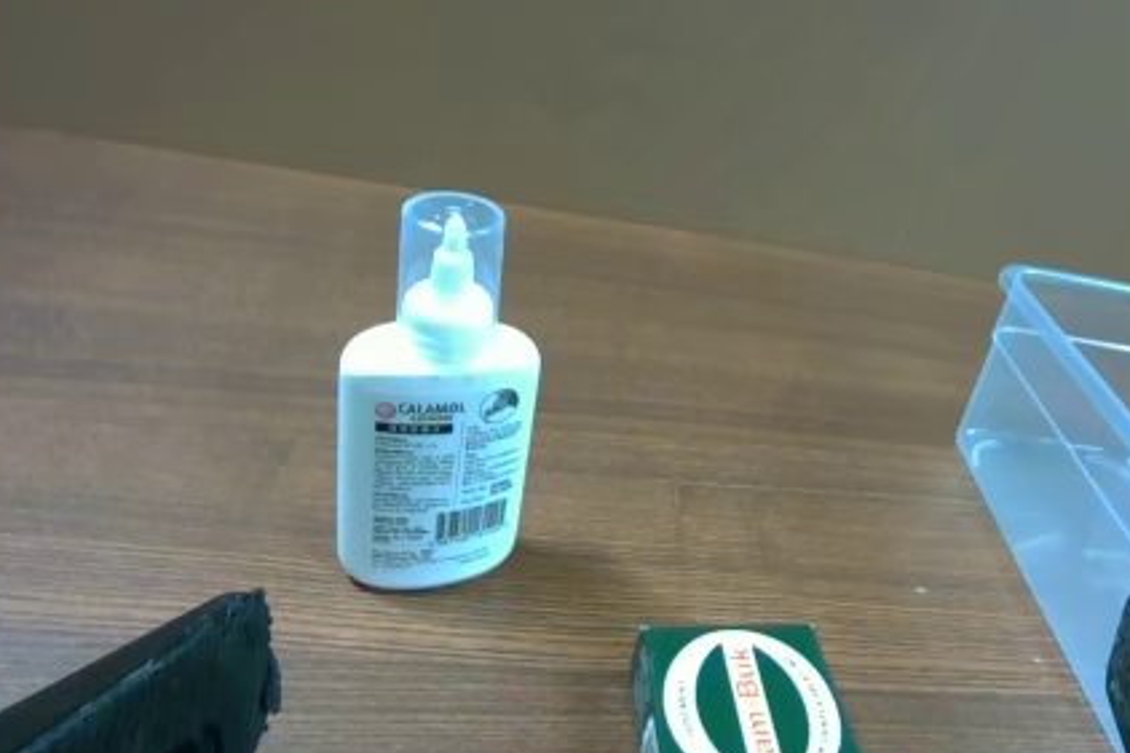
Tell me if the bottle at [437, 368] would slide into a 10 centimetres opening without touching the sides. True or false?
true
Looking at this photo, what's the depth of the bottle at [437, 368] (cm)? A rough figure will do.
26
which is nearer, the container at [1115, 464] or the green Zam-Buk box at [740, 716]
green Zam-Buk box
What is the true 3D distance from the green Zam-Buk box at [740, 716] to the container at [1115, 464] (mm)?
178
